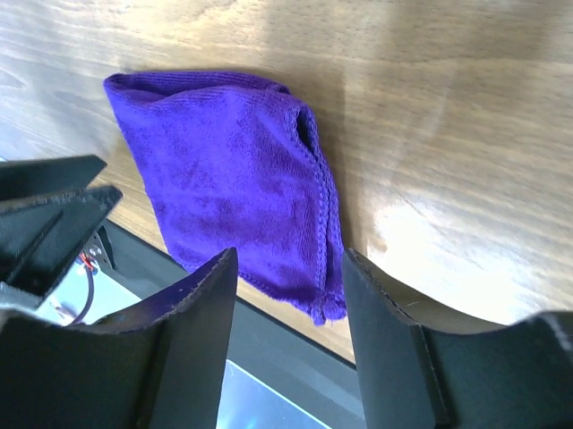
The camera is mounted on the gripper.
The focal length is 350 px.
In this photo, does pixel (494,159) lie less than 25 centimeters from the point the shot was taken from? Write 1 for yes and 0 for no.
1

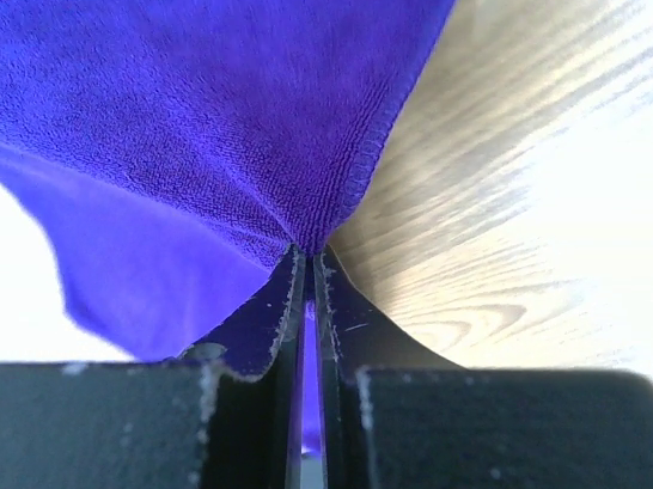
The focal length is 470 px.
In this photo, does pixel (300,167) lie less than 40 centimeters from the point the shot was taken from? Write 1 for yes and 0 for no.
1

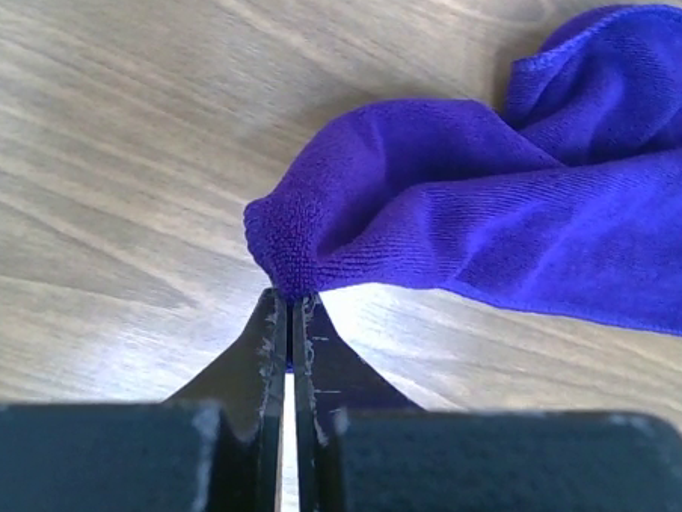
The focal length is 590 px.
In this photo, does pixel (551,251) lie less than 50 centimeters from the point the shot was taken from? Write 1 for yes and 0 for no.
1

